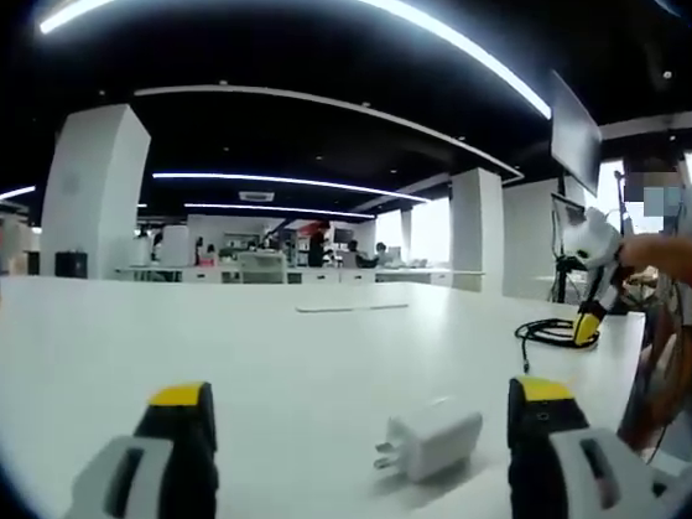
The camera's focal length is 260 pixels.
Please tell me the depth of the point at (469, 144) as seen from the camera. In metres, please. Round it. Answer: 3.56 m
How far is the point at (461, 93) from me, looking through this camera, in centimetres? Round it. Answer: 241 cm
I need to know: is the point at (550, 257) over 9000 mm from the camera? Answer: no
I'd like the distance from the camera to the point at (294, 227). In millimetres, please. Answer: 6066 mm
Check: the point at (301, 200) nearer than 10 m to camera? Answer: yes
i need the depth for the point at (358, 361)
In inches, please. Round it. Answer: 12 in
